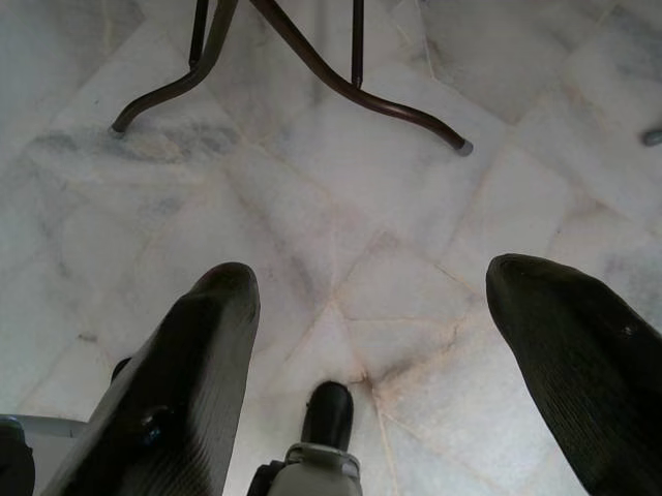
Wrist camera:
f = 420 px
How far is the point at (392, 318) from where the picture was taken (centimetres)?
66.3
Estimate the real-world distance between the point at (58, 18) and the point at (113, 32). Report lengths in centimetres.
13.3
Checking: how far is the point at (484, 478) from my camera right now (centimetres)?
60.1
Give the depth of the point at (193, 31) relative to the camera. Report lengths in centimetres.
66.2
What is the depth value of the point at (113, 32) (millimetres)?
857
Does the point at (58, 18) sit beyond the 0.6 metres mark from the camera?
yes
